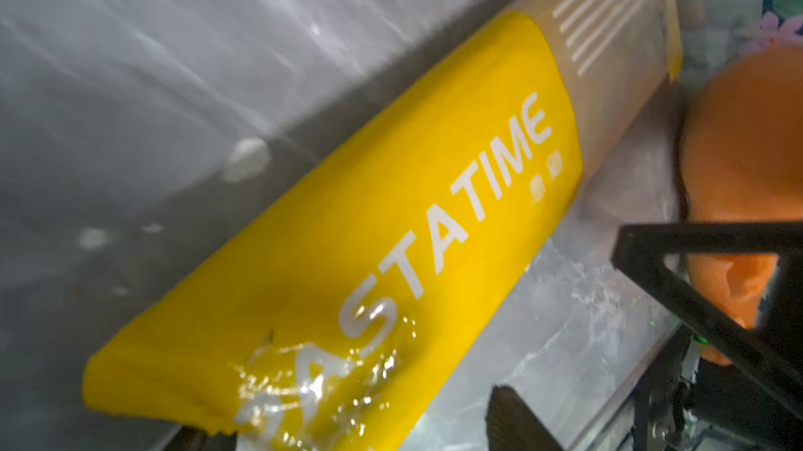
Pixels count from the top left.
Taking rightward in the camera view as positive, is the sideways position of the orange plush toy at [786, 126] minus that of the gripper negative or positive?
Positive
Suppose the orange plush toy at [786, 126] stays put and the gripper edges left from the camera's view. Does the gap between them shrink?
No
